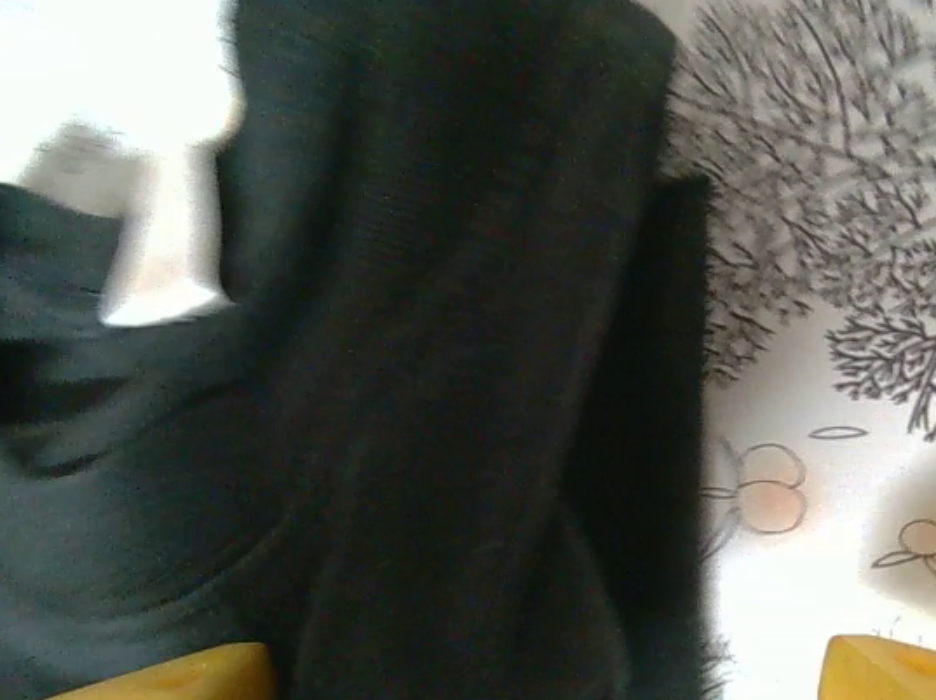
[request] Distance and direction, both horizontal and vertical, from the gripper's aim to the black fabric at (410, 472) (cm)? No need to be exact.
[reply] 2 to the left and 2 up
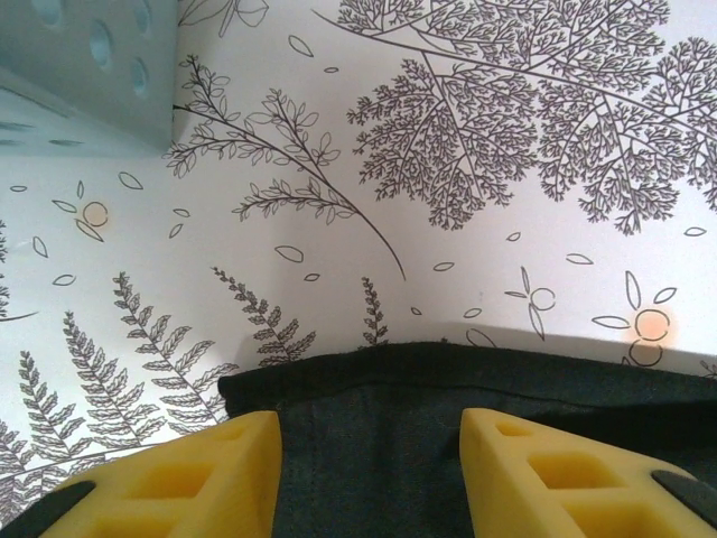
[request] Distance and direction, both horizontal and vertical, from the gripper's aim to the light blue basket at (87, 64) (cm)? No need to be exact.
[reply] 5 to the left and 7 up
